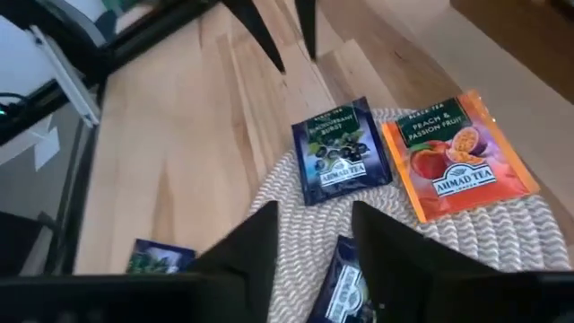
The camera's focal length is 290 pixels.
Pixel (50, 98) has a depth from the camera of 0.51 m.
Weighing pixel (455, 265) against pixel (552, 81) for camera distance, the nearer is pixel (455, 265).
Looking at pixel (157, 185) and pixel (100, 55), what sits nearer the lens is pixel (157, 185).
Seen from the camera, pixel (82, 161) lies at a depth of 0.40 m.
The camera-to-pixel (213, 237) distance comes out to 0.25 m.
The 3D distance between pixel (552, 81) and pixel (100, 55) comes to 0.57 m.
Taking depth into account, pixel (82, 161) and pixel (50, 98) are 0.20 m apart.
